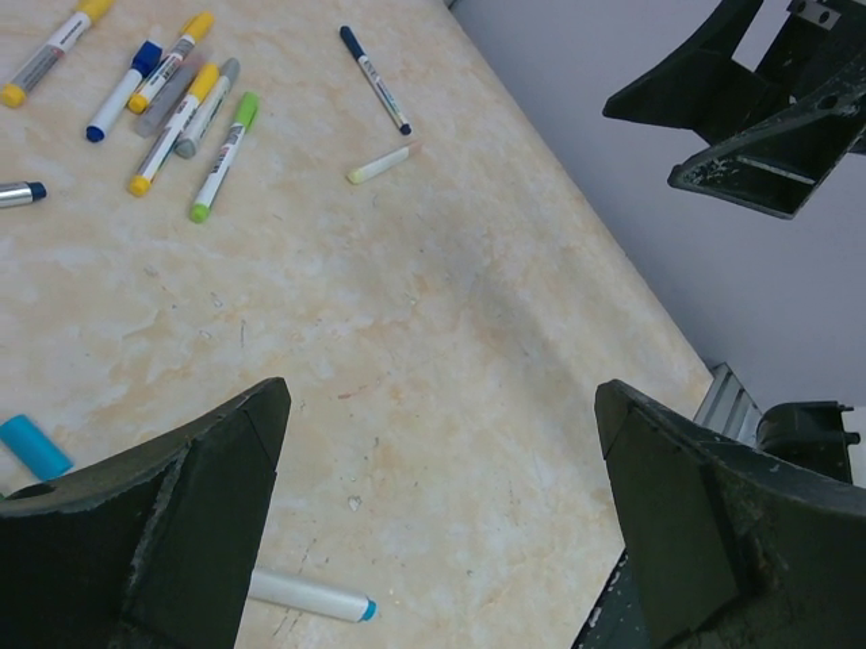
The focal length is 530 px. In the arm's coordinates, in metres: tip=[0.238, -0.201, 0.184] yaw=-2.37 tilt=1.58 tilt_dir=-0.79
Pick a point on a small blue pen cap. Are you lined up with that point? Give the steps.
Small blue pen cap: pixel (25, 440)
Where the gripper would land if it went straight down: (247, 551)
Gap right in the picture ≈ -0.106 m
Gap up in the picture ≈ 0.020 m
Picture right, in the arm's axes = (cos(yaw), sin(yaw)) = (cos(-2.37), sin(-2.37)) = (-0.717, -0.697)
Picture up, in the arm's axes = (-sin(yaw), cos(yaw)) = (0.697, -0.717)
Move = gap right × picture right + gap up × picture up = -0.106 × (-0.717, -0.697) + 0.020 × (0.697, -0.717) = (0.090, 0.060) m
Target = tip + move = (0.238, -0.201) + (0.090, 0.060) = (0.328, -0.141) m
Distance to move = √(0.090² + 0.060²) = 0.108 m
Lined up (within 0.02 m)? 0.108 ≥ 0.02, so no
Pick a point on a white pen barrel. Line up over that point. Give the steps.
White pen barrel: pixel (292, 591)
Where the gripper would land if it went straight down: (247, 551)
Gap right in the picture ≈ 0.026 m
Gap up in the picture ≈ -0.014 m
Picture right, in the arm's axes = (cos(yaw), sin(yaw)) = (cos(-2.37), sin(-2.37)) = (-0.717, -0.697)
Picture up, in the arm's axes = (-sin(yaw), cos(yaw)) = (0.697, -0.717)
Move = gap right × picture right + gap up × picture up = 0.026 × (-0.717, -0.697) + (-0.014) × (0.697, -0.717) = (-0.028, -0.008) m
Target = tip + move = (0.238, -0.201) + (-0.028, -0.008) = (0.210, -0.209) m
Distance to move = √((-0.028)² + (-0.008)²) = 0.029 m
Lined up before the move (within 0.02 m)? 0.029 ≥ 0.02, so no
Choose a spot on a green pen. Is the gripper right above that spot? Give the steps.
Green pen: pixel (248, 108)
Where the gripper would land if it went straight down: (247, 551)
Gap right in the picture ≈ -0.087 m
Gap up in the picture ≈ 0.304 m
Picture right, in the arm's axes = (cos(yaw), sin(yaw)) = (cos(-2.37), sin(-2.37)) = (-0.717, -0.697)
Picture up, in the arm's axes = (-sin(yaw), cos(yaw)) = (0.697, -0.717)
Move = gap right × picture right + gap up × picture up = -0.087 × (-0.717, -0.697) + 0.304 × (0.697, -0.717) = (0.274, -0.157) m
Target = tip + move = (0.238, -0.201) + (0.274, -0.157) = (0.512, -0.358) m
Distance to move = √(0.274² + (-0.157)²) = 0.316 m
Lined up (within 0.02 m)? 0.316 ≥ 0.02, so no
